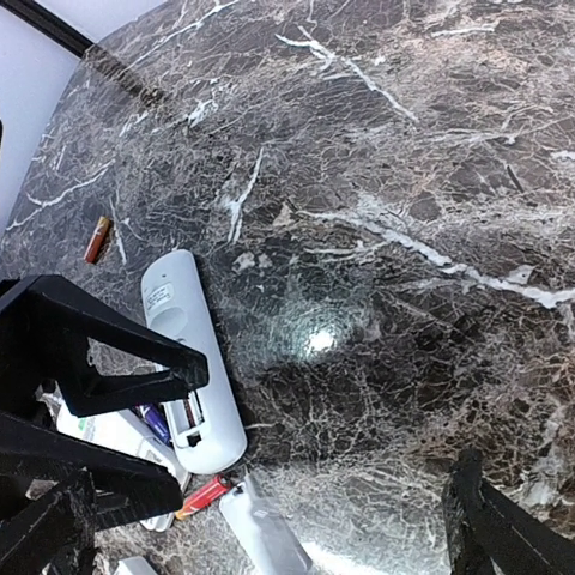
Question: How far is the purple battery located at [155, 419] in front of your fingers, counting only the direction they point?
A: 12.1 cm
B: 7.8 cm
Answer: A

Question: How far is the red battery located at [219, 485] from my fingertips?
A: 9.0 cm
B: 12.7 cm
C: 25.4 cm
D: 18.0 cm
Answer: B

Question: Lateral shift needed to align the end effector with the purple battery located at [155, 419]?
A: right 7.2 cm
B: left 7.2 cm
Answer: B

